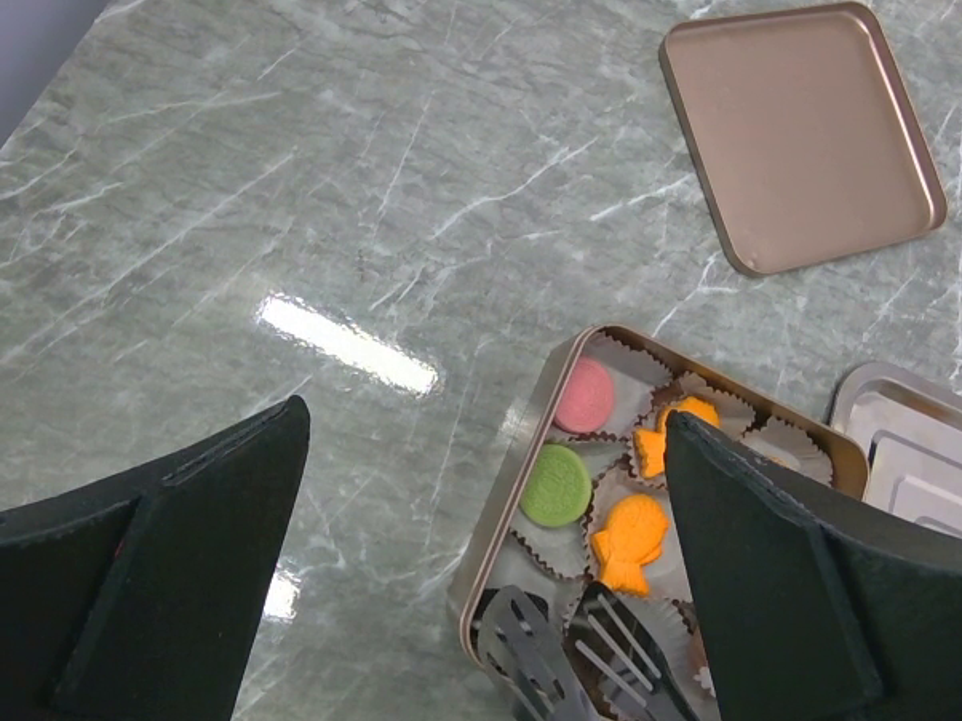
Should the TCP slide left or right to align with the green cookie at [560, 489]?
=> right
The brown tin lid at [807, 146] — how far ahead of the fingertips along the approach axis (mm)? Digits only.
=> 315
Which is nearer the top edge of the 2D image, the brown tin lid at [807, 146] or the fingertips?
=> the brown tin lid at [807, 146]
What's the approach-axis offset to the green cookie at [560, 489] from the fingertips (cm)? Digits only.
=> 7.4
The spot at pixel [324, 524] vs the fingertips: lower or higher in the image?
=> lower
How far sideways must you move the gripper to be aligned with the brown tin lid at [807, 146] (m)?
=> 0.216 right
